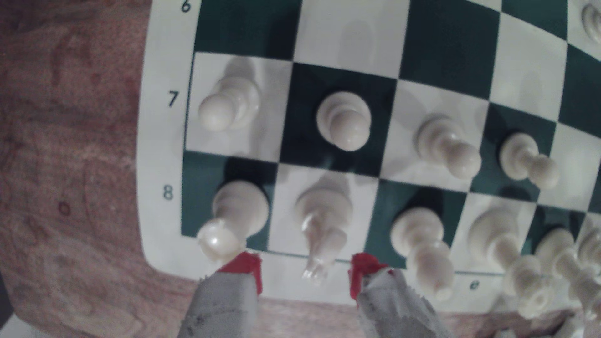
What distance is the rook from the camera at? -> The rook sits 12.9 cm from the camera.
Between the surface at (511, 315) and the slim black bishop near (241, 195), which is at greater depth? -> I can't spot any slim black bishop.
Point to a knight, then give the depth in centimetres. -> (323, 220), 12.8 cm
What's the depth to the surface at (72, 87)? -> The distance between the lens and the surface at (72, 87) is 13.3 cm.
